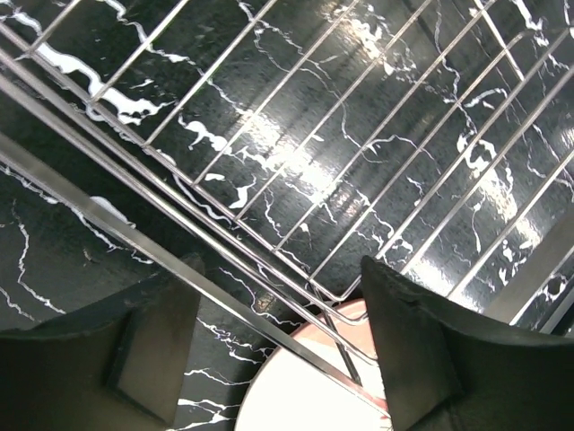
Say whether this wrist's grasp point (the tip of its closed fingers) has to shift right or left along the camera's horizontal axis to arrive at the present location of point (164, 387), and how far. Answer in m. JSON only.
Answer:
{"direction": "left", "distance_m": 0.035}

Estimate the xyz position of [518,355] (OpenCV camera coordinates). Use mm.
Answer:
(35, 21, 53)

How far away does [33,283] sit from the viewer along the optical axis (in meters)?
0.193

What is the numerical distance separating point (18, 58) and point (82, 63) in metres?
0.028

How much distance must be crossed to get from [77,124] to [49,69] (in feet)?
0.092

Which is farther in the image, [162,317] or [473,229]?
[473,229]

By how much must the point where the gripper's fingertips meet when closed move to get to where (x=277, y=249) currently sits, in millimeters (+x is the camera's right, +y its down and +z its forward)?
(-5, 1, 84)

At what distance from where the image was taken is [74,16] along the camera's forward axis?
0.173 metres

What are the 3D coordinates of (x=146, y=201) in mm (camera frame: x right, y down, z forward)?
(-82, -10, 202)

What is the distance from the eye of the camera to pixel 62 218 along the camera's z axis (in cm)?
19.0

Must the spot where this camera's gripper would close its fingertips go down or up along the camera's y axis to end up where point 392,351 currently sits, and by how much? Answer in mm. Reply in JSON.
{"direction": "down", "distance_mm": 23}

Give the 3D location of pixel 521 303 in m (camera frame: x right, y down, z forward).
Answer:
(0.113, 0.041, 0.167)

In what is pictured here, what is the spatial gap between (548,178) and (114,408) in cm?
34.5

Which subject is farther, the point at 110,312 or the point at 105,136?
the point at 105,136

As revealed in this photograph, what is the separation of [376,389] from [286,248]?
0.479 feet

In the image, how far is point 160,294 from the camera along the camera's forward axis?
0.324ft

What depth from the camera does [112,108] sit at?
0.186m

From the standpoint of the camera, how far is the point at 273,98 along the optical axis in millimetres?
211

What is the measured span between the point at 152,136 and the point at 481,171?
24.0 cm

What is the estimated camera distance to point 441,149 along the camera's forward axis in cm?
25.6

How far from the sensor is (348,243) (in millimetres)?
249

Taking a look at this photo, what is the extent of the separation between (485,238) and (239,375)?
22.4 cm

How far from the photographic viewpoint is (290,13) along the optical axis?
0.203m

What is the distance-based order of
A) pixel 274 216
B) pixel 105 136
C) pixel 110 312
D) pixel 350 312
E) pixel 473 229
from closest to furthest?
pixel 110 312 → pixel 105 136 → pixel 274 216 → pixel 350 312 → pixel 473 229

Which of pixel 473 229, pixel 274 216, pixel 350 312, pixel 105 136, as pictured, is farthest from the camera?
pixel 473 229

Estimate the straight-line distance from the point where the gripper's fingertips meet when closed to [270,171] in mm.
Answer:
87

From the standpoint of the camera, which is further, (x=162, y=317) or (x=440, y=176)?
(x=440, y=176)
